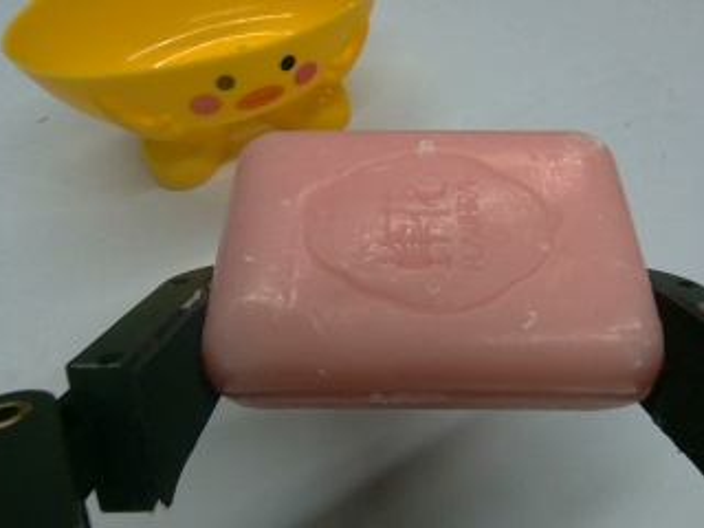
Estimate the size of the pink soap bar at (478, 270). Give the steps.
Real size ≈ 7.1 cm
Opposite edges: (216, 270), (643, 270)
Size in pixels = 643 - 216 = 427 px
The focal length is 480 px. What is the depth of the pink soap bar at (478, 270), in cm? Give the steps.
Depth = focal length · real size / size in pixels = 480 · 7.1 / 427 = 8.0 cm
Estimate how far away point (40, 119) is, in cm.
20.5
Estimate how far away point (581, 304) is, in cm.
7.5
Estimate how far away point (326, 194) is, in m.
0.085
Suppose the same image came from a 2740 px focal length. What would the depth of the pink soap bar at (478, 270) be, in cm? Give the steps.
Depth = focal length · real size / size in pixels = 2740 · 7.1 / 427 = 45.6 cm
